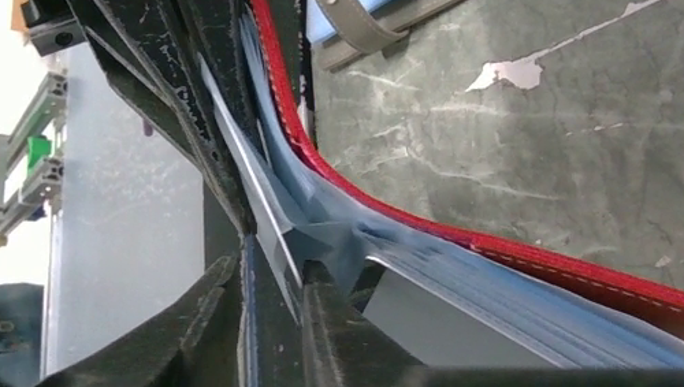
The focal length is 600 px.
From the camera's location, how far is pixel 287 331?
1.082ft

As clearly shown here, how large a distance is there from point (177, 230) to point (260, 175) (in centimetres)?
32.9

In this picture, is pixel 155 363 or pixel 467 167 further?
pixel 467 167

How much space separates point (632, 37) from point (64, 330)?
63.9 cm

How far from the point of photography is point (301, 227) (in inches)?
5.14

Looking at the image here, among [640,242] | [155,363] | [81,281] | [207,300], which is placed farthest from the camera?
[81,281]

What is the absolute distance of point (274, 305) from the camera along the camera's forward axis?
0.342 meters

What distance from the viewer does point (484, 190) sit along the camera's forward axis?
243 millimetres

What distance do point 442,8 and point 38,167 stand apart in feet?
2.124

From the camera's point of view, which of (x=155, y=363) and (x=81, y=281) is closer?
(x=155, y=363)

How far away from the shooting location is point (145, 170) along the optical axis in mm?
515

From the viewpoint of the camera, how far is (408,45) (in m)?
0.286

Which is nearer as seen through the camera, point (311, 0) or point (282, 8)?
point (282, 8)

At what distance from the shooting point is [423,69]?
0.277 m

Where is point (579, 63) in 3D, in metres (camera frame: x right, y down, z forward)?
(0.084, -0.046, 0.219)

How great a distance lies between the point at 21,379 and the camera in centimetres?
92.1

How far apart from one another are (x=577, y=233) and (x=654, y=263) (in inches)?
1.04

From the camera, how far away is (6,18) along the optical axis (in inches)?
97.98

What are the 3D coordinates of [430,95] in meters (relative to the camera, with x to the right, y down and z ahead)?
(0.039, -0.044, 0.272)

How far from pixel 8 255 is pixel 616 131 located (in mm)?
1080

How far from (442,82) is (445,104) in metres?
0.010

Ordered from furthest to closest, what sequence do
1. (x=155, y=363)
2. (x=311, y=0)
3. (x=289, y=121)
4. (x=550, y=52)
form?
(x=311, y=0) > (x=550, y=52) > (x=289, y=121) > (x=155, y=363)

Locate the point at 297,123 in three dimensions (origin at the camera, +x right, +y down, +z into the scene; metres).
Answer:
(-0.011, -0.016, 0.138)
